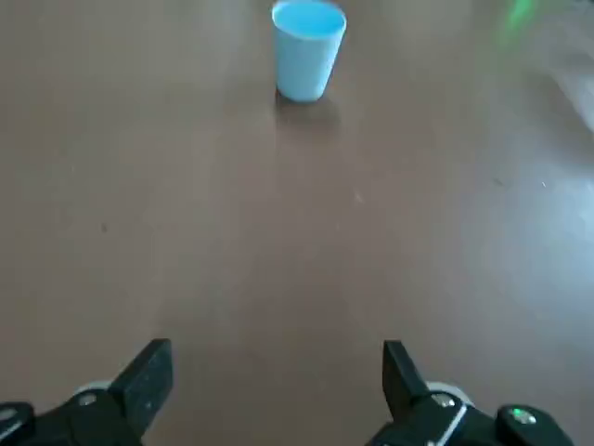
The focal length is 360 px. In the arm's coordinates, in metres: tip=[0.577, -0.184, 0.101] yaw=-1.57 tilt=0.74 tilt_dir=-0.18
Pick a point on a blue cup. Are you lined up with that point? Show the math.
Blue cup: pixel (310, 27)
Spot straight below the gripper: (263, 391)
Error right in the picture: about 0.026 m
Error up in the picture: about 0.360 m
Picture right, in the arm's axes = (cos(yaw), sin(yaw)) = (cos(-1.57), sin(-1.57)) = (0.001, -1.000)
Picture up, in the arm's axes = (-sin(yaw), cos(yaw)) = (1.000, 0.001)
Move = error right * picture right + error up * picture up = 0.026 * (0.001, -1.000) + 0.360 * (1.000, 0.001) = (0.360, -0.026) m
Target = tip + move = (0.577, -0.184) + (0.360, -0.026) = (0.937, -0.210) m
Distance to move = sqrt(0.360^2 + (-0.026)^2) = 0.361 m
Lined up (within 0.02 m)? 0.361 >= 0.02, so no
